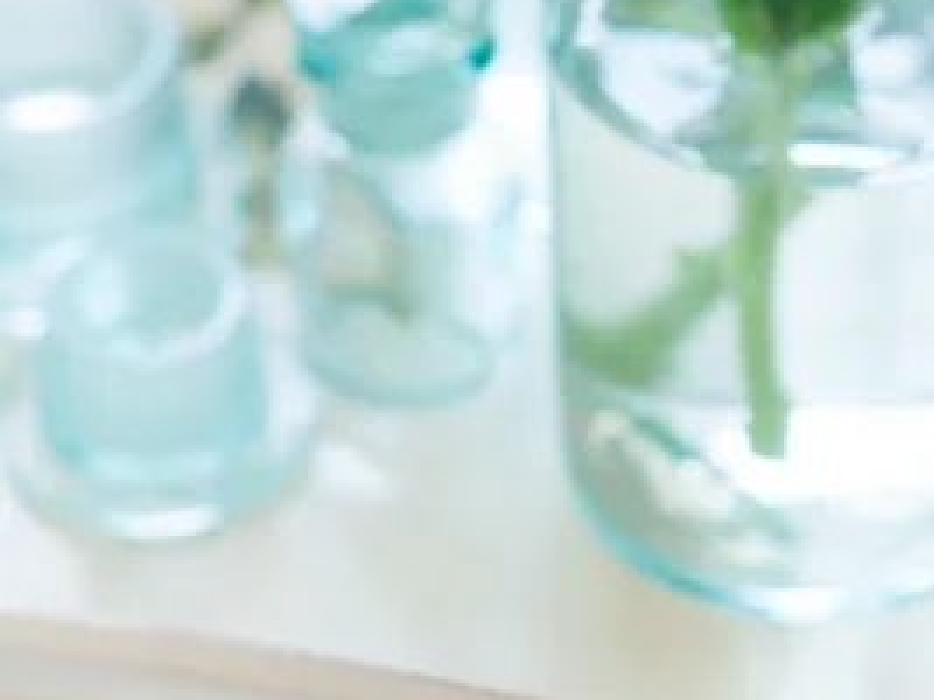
- What's the 3D distance the green stem at pixel [760, 313] to the clear glass bottle at pixel [809, 208], in millimetres?
- 20 mm
- depth from camera for the clear glass bottle at pixel [809, 208]
(Unit: millimetres)
- 838 mm
- Depth estimate for the green stem at pixel [760, 313], please. (Unit: millimetres)
- 842 mm
- Need depth of the point at [648, 138] from the camera. (Unit: millimetres)
- 844 mm
